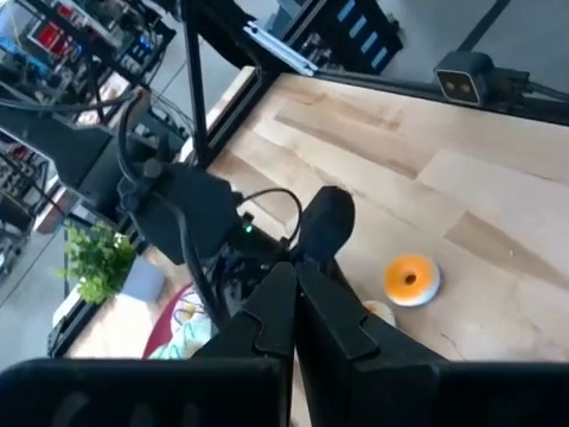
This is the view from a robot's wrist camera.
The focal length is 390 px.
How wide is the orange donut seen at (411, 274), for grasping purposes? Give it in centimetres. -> About 4.6 centimetres
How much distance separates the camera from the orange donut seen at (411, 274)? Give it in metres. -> About 0.342 metres
